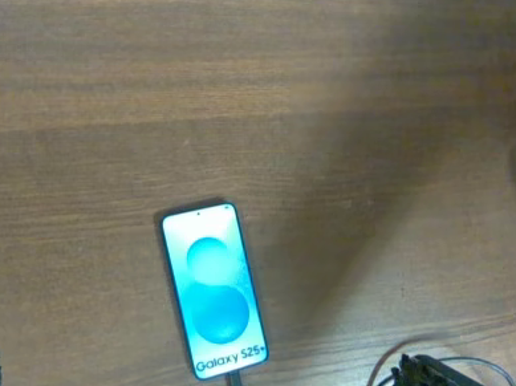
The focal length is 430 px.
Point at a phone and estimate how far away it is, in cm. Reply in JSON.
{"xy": [200, 230], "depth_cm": 41.3}
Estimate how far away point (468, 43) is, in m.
0.522
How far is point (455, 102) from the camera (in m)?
0.509
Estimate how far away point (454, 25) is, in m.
0.519
